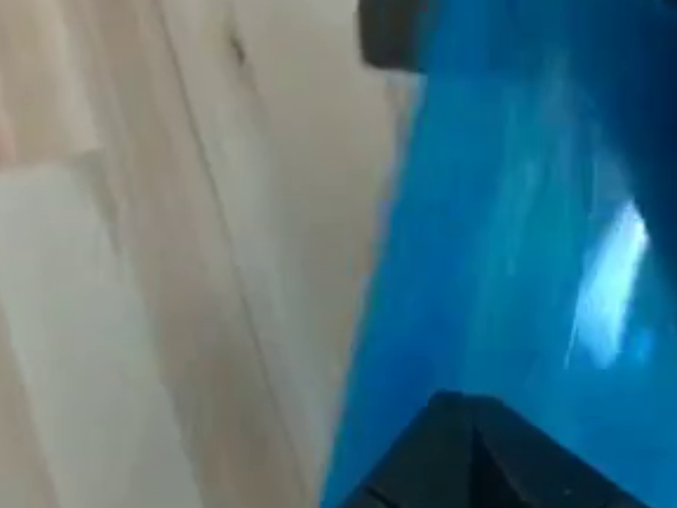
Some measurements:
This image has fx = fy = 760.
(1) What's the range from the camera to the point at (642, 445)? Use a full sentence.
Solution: Relative to the camera, the point at (642, 445) sits at a depth of 13.3 cm.
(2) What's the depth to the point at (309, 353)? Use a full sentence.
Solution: The distance from the camera to the point at (309, 353) is 28.2 cm.
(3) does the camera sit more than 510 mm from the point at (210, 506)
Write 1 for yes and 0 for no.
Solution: 0
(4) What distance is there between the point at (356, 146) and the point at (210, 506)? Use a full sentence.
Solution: distance from the point at (356, 146) to the point at (210, 506) is roughly 14.4 cm
